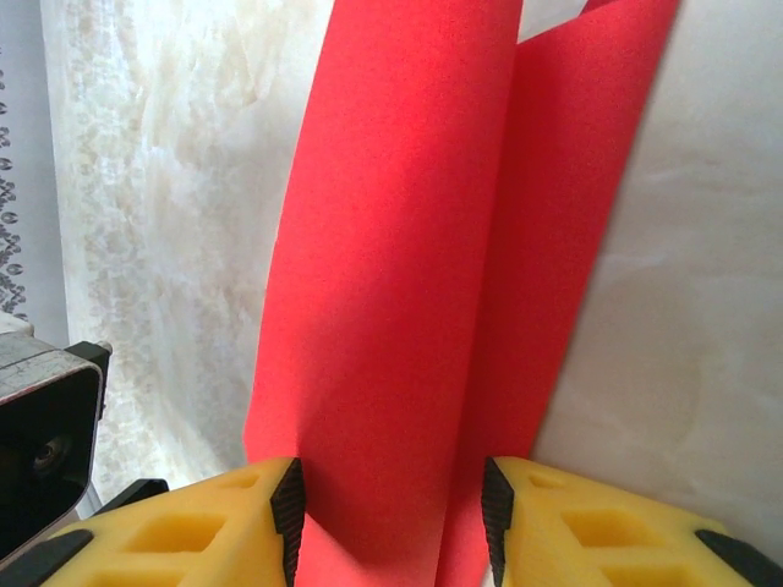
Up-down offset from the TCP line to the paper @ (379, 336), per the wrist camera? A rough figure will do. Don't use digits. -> One inch up.
